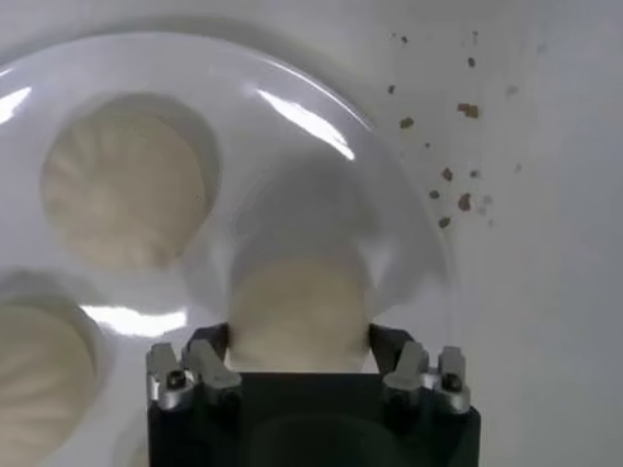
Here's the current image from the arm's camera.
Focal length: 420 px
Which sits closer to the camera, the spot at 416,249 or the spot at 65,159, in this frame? spot at 65,159
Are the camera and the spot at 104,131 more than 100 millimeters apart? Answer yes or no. yes
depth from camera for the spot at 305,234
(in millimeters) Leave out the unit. 238
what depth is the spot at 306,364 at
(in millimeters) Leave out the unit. 219
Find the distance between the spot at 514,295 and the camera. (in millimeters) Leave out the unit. 266
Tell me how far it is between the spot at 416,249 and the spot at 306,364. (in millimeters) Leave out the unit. 90
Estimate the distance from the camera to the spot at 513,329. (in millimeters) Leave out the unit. 266
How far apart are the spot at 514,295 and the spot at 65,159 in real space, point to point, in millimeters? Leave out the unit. 268
